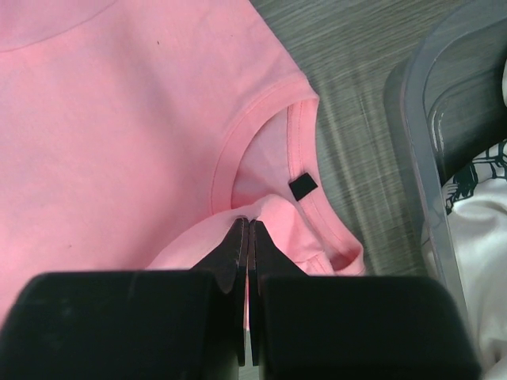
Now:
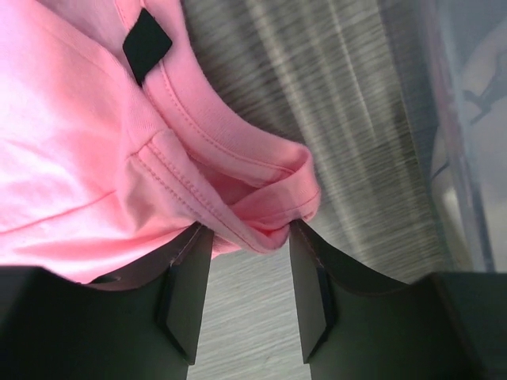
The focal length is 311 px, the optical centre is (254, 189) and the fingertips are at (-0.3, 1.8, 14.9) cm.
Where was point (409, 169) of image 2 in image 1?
[409, 239]
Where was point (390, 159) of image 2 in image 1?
[399, 234]
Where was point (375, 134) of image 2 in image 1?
[392, 222]
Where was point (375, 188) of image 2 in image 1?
[391, 248]
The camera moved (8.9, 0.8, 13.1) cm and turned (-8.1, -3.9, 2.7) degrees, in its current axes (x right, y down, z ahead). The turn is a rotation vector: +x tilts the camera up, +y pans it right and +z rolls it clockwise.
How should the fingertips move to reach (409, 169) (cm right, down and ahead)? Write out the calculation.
Match in image 1: (409, 239)
Lens distortion: small
Corrected for the turn = (409, 239) rotated by (8.1, 3.9, -2.7) degrees = (436, 188)
Parallax in x = 436 - 409 = 27 px
Pixels from centre = 436 - 254 = 182 px
Depth = (focal length * move right - pixels from centre * move ahead) / parallax = (311 * 8.9 - 182 * 13.1) / 27 = (2767.9 - 2384.2) / 27 = 383.7 / 27 = 14.2 cm
Right of the camera = (x - centre x) * depth / focal length = (409 - 254) * 14.2 / 311 = 7.1 cm
Down from the camera = (y - centre y) * depth / focal length = (169 - 189) * 14.2 / 311 = -0.9 cm
Offset = (right, down, depth) - fingertips = (7.1, -0.9, 14.2) - (-0.3, 1.8, 14.9) = (7.4, -2.7, -0.7) cm
If I closed now, would that point be between the fingertips? no
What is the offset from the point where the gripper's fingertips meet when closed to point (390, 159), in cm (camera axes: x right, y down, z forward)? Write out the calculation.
Match in image 1: (399, 234)
Lens distortion: small
Corrected for the turn = (399, 234) rotated by (8.1, 3.9, -2.7) degrees = (425, 183)
Parallax in x = 425 - 390 = 35 px
Pixels from centre = 425 - 254 = 171 px
Depth = (focal length * move right - pixels from centre * move ahead) / parallax = (311 * 8.9 - 171 * 13.1) / 35 = (2767.9 - 2240.1) / 35 = 527.8 / 35 = 15.1 cm
Right of the camera = (x - centre x) * depth / focal length = (390 - 254) * 15.1 / 311 = 6.6 cm
Down from the camera = (y - centre y) * depth / focal length = (159 - 189) * 15.1 / 311 = -1.5 cm
Offset = (right, down, depth) - fingertips = (6.6, -1.5, 15.1) - (-0.3, 1.8, 14.9) = (6.9, -3.3, 0.2) cm
If I closed now, would that point be between the fingertips? no
